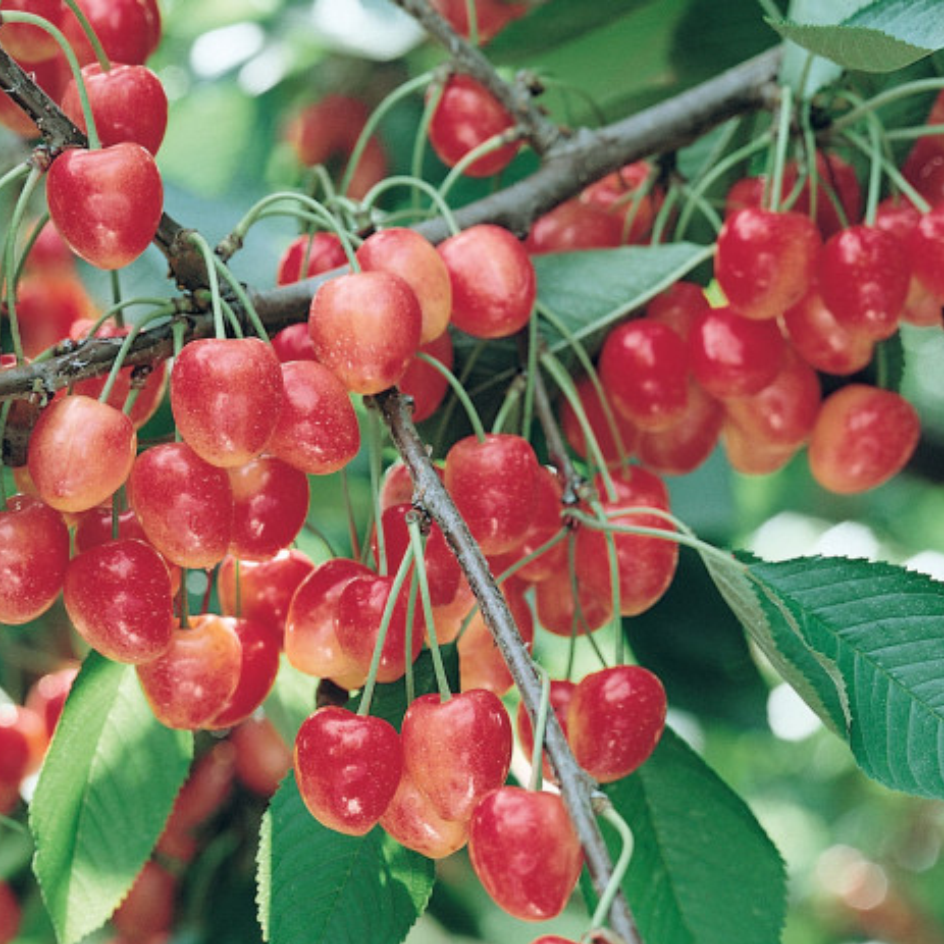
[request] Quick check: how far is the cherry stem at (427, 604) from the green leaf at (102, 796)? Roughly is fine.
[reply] Approximately 14cm
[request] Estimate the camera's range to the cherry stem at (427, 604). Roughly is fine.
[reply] Approximately 35cm
